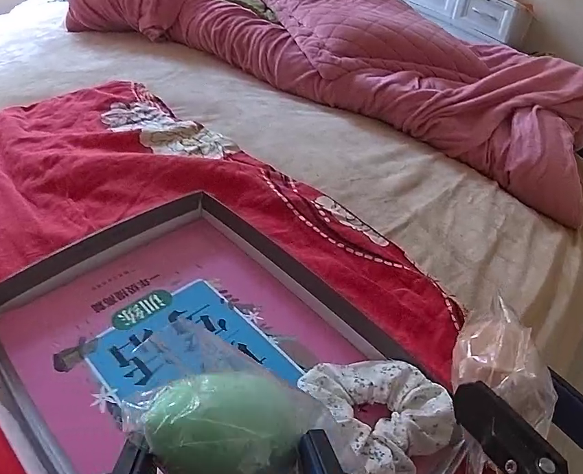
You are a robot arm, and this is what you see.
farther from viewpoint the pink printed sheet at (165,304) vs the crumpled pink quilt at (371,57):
the crumpled pink quilt
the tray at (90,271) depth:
0.312 m
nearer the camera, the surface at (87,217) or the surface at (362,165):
the surface at (87,217)
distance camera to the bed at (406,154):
0.603 m
